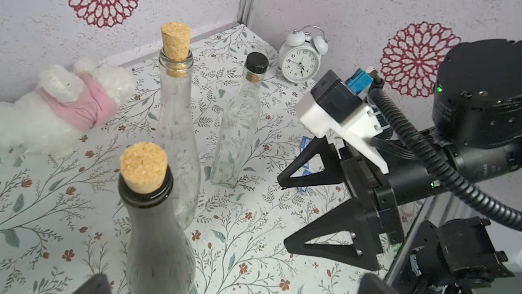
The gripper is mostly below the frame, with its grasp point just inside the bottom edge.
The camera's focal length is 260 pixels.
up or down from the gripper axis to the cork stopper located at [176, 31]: Up
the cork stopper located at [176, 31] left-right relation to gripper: Left
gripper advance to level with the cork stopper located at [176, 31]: 14 centimetres
